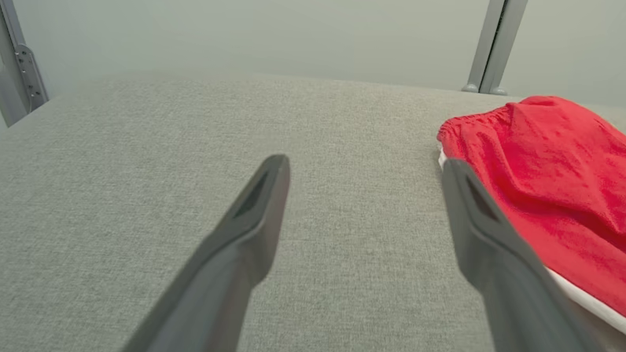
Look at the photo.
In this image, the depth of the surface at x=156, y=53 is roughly 842 mm.
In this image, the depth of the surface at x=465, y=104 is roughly 435 mm.
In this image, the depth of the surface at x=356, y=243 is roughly 254 mm.
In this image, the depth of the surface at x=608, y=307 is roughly 202 mm.
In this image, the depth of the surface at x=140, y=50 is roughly 840 mm.
